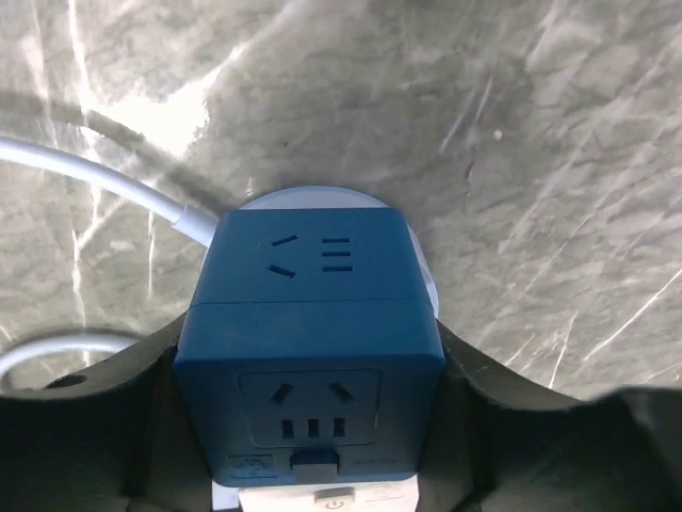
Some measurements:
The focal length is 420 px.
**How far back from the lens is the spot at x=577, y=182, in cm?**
17.7cm or so.

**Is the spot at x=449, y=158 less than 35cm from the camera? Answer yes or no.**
yes

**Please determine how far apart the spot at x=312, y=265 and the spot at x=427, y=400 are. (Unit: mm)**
Around 45mm.

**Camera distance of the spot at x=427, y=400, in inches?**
About 3.7in from the camera.

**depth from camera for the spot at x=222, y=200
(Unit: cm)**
Around 16.4cm.

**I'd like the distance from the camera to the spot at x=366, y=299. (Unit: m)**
That's 0.102m.

